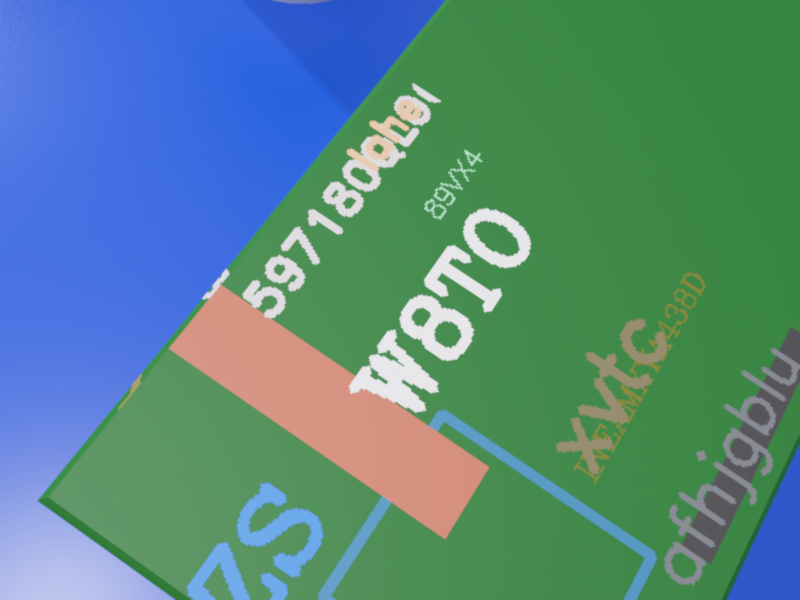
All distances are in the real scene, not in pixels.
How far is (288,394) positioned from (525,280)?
0.028 meters

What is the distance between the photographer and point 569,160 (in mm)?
100

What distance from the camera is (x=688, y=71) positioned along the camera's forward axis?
10.7 cm

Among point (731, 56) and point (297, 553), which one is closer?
point (297, 553)

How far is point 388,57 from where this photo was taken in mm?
352

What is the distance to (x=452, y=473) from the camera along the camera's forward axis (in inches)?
3.41

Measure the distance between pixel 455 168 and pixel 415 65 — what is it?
0.044 ft

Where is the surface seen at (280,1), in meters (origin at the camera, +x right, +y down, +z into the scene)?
(-0.047, -0.118, 0.354)

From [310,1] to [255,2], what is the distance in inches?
0.85

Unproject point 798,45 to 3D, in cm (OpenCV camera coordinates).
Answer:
(4.9, -3.1, 11.0)

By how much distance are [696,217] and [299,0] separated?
285 millimetres

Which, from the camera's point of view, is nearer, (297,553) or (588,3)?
(297,553)

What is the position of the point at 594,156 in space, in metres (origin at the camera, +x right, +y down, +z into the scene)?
(0.022, -0.016, 0.101)

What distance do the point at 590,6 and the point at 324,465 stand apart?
2.51 inches

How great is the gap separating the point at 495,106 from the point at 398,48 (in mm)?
265

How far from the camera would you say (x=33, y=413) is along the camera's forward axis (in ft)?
0.945

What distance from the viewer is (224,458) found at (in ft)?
0.276

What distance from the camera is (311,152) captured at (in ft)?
1.094

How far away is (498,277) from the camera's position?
9.4 centimetres

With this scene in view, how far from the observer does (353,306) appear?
9.1 centimetres
